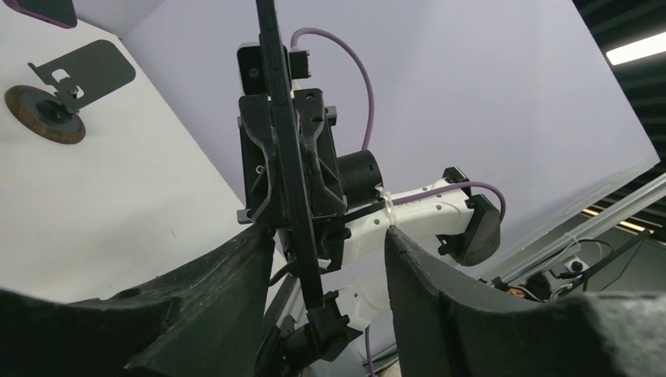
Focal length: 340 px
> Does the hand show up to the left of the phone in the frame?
nope
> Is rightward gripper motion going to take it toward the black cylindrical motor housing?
yep
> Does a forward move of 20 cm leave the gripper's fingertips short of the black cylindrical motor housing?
nope
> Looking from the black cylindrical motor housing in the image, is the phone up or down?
up
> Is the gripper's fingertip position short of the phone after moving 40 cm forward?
nope
